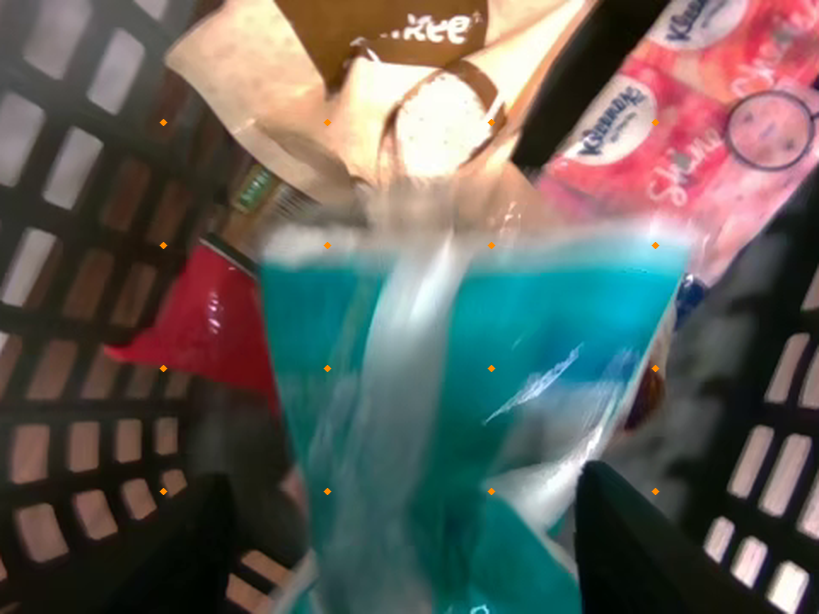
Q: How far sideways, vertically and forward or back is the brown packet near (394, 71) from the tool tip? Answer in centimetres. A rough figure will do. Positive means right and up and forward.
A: +1, +6, +14
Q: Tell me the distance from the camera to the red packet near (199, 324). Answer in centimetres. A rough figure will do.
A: 23
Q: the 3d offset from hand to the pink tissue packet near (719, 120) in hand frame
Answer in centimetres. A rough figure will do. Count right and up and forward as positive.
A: +11, +5, +12
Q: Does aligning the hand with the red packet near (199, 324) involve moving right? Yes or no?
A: no
